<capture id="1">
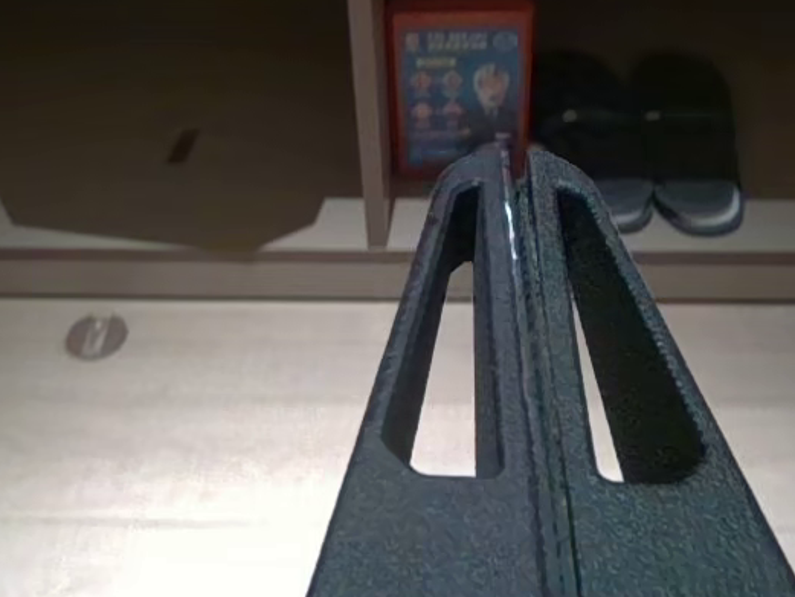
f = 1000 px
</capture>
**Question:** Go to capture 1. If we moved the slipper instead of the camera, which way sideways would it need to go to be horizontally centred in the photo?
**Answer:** left

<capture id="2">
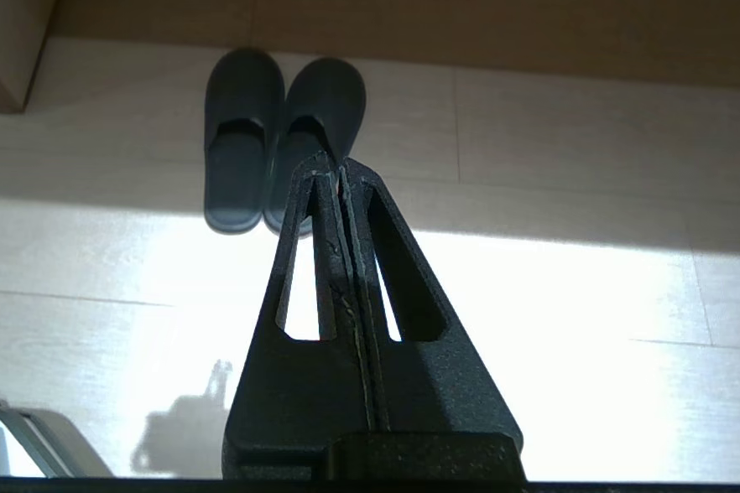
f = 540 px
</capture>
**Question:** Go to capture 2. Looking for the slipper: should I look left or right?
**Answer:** left

